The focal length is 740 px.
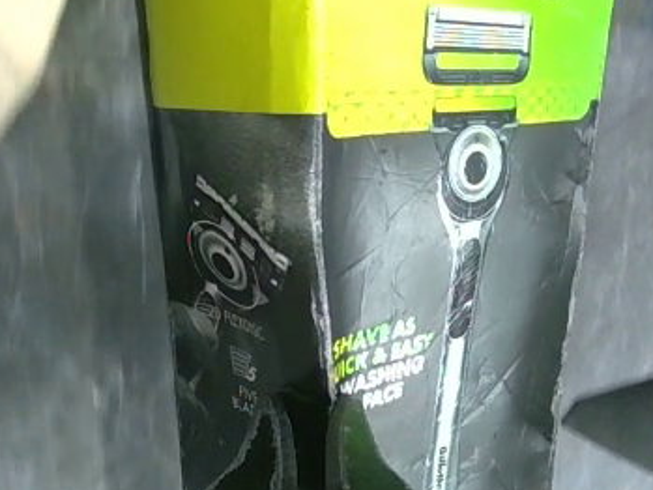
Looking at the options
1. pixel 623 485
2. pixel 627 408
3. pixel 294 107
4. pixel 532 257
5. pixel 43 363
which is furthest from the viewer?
pixel 623 485

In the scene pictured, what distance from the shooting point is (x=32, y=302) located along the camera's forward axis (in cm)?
14.2

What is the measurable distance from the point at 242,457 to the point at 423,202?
6.2 cm

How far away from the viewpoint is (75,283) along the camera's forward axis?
5.85 inches

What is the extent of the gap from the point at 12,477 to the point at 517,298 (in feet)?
0.386

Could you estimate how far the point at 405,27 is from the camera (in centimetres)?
13.0

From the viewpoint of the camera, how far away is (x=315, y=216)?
12.5 centimetres

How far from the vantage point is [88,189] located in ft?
0.487

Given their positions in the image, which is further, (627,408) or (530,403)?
(627,408)

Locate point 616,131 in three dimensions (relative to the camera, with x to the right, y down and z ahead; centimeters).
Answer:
(14.3, -5.5, 36.8)

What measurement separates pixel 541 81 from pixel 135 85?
8.5cm

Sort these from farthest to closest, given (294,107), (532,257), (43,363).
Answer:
(532,257) → (43,363) → (294,107)

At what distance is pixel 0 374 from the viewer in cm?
13.9

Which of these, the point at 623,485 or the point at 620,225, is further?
the point at 623,485

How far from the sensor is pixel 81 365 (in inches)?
5.99

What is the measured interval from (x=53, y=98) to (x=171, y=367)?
66mm

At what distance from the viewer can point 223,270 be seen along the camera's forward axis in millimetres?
140

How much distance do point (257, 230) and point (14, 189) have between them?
0.046 meters

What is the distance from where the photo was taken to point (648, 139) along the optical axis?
0.406 meters

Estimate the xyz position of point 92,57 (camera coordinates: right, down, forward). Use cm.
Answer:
(-4.5, -3.6, 14.5)

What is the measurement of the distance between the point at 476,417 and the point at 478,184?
2.25 inches

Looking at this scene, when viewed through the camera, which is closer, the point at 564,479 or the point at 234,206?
the point at 234,206

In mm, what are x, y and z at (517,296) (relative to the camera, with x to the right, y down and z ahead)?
(45, 12, 173)
